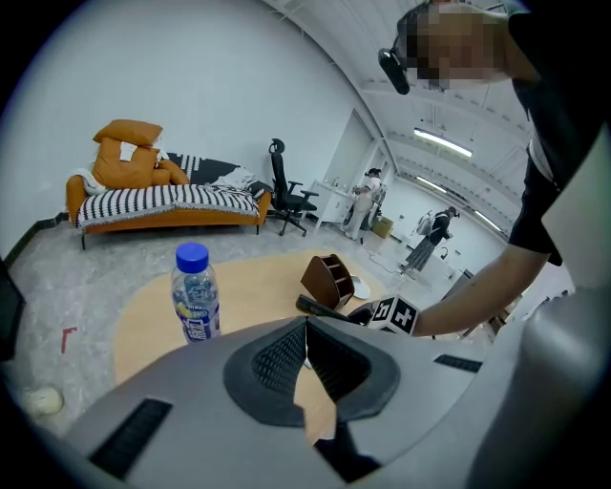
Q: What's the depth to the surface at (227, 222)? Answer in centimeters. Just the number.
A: 120.8
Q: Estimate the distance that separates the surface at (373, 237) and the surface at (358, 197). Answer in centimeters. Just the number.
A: 205.7
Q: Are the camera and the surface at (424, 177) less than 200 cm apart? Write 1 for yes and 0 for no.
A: 0
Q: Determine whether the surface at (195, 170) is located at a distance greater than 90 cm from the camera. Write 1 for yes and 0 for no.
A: 1
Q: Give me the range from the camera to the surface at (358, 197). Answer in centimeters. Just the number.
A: 264.7
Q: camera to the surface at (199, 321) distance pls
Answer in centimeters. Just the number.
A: 16.6
